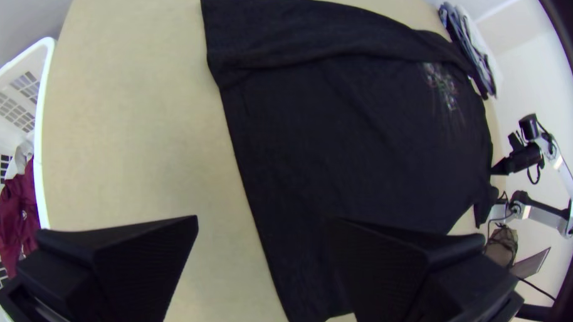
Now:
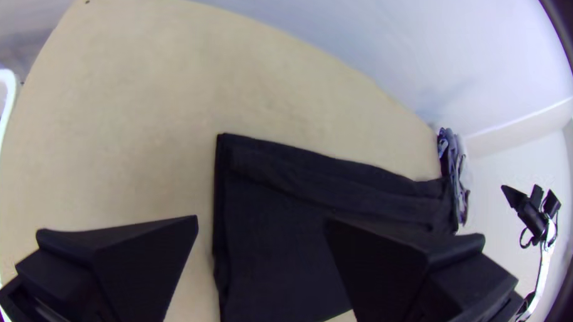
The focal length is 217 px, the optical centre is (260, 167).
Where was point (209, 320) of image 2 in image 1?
[212, 116]
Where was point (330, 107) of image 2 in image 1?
out of view
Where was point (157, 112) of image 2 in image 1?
[158, 2]
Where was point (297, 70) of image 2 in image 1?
out of view
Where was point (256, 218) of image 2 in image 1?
[239, 33]
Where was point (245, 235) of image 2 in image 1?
[232, 44]
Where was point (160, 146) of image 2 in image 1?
[163, 15]
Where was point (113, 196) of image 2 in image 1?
[134, 48]
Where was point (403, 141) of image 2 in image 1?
[387, 1]
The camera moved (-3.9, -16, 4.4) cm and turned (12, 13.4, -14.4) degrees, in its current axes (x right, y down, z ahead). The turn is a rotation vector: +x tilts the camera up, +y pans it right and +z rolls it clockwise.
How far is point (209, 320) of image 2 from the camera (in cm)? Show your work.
In image 1: (212, 116)
Lens distortion: too large to triangulate
Depth ~ 15.4 cm
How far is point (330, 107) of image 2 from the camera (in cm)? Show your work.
In image 1: out of view, so can't triangulate
Depth ~ 28.0 cm
